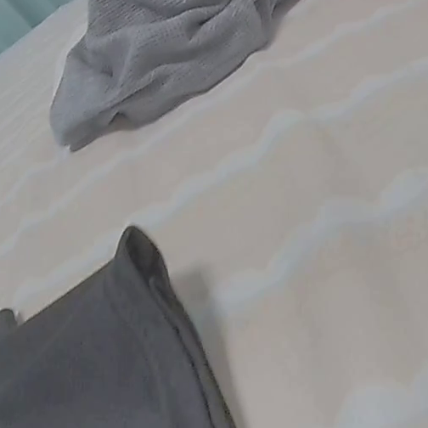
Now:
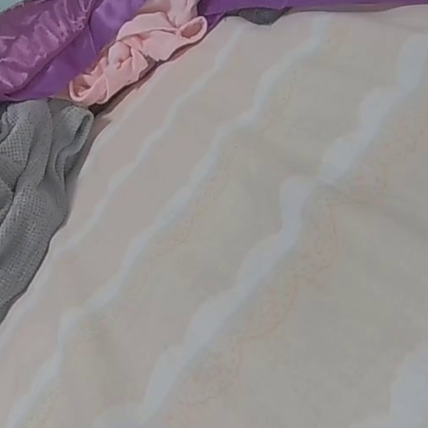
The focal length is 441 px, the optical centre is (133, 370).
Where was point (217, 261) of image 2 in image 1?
out of view
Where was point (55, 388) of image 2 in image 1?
[253, 173]
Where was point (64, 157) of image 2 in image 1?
out of view
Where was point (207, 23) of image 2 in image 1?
out of view
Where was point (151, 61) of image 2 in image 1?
out of view
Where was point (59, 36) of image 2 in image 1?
out of view
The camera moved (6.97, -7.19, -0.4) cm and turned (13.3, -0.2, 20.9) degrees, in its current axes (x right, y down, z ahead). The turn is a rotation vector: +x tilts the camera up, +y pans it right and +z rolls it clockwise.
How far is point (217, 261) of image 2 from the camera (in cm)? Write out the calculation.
In image 1: out of view, so can't triangulate
Estimated depth: about 17.4 cm
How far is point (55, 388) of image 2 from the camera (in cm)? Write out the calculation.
In image 1: (253, 173)
Lens distortion: too large to triangulate
Estimated depth: about 22.3 cm
